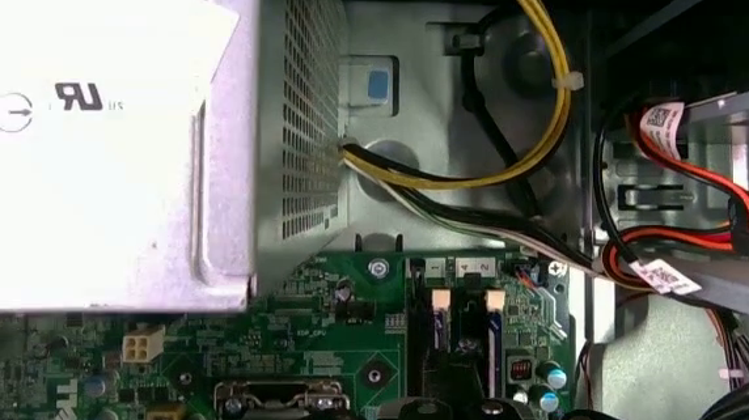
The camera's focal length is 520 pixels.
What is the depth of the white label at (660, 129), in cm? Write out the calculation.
Physical size ≈ 1.4 cm
Edge pixels: (659, 148), (662, 104)
Size in the image = sqrt((662 - 659)^2 + (148 - 104)^2) = 44 px
Depth = focal length * physical size / size in the image = 520 * 1.4 / 44 = 16.5 cm
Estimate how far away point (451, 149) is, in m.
0.227
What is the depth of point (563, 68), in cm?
15.2
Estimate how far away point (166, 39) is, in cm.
7.1
